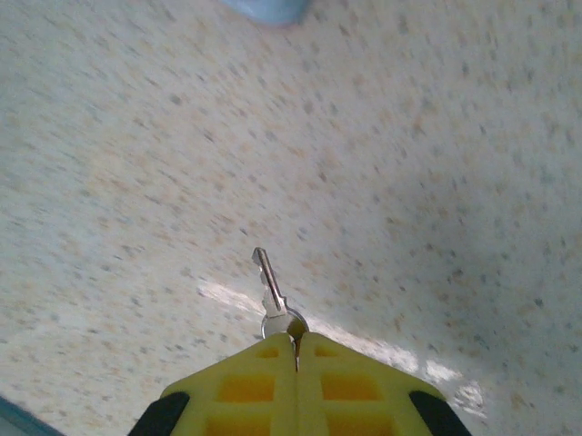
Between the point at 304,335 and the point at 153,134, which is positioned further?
the point at 153,134

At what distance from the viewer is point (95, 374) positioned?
0.612 feet

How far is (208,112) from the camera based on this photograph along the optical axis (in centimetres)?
15.4

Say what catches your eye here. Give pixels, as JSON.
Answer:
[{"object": "small silver key", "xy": [271, 289]}]

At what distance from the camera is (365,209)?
0.437 feet

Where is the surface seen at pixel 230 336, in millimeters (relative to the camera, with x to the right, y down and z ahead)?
(-27, 51, 156)

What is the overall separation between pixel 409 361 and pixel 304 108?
4.07 inches

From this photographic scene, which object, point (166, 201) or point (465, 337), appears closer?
point (465, 337)

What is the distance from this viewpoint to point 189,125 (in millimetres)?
157

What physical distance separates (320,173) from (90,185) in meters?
0.121

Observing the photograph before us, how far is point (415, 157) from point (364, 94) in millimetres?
30

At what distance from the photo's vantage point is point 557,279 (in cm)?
11.3

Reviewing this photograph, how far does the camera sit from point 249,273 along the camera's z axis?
151 millimetres

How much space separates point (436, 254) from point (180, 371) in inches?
4.98

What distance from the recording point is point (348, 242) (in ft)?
0.446

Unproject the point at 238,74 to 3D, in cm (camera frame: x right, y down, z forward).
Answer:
(-2.2, -6.2, 14.8)

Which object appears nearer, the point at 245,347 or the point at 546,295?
the point at 546,295

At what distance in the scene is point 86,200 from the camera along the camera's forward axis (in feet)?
0.595
